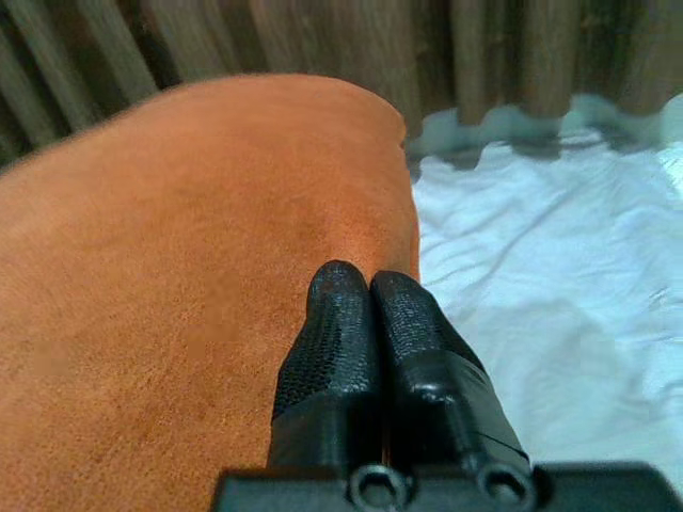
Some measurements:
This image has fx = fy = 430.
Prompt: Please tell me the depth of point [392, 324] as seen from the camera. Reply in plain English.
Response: The scene depth at point [392, 324] is 3 inches.

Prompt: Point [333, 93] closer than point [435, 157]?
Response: yes

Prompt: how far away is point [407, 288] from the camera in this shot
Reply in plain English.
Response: From the viewpoint of this photo, point [407, 288] is 3 inches away.

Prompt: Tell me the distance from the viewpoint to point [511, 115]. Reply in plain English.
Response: Point [511, 115] has a depth from the camera of 34 inches.

